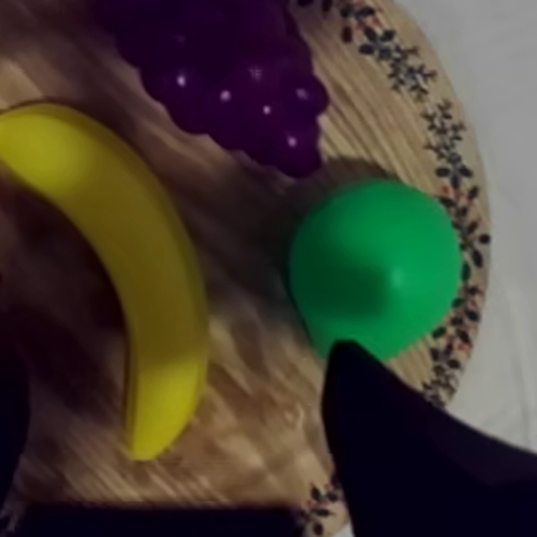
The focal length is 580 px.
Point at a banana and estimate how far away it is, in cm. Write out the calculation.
Pixel: (58, 149)
Endpoints: (16, 109), (196, 403)
Size in pixels = sqrt((196 - 16)**2 + (403 - 109)**2) = 345 px
Physical size ~ 12.1 cm
Depth = focal length * physical size / size in pixels = 580 * 12.1 / 345 = 20.3 cm
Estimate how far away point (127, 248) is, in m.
0.188
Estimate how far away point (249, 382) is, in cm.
23.9
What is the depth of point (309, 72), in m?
0.180
